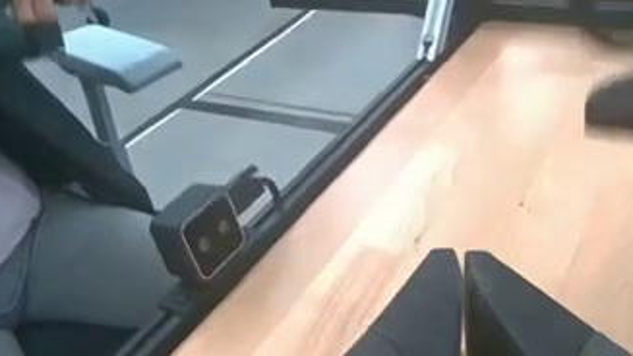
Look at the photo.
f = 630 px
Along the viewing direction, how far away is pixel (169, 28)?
3553 millimeters.
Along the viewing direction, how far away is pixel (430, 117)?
543 millimeters.
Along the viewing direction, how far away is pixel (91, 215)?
858 millimeters.
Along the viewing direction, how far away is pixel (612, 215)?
388 millimeters.
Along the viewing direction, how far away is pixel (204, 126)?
2470 millimeters.
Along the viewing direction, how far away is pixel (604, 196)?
404 millimeters.
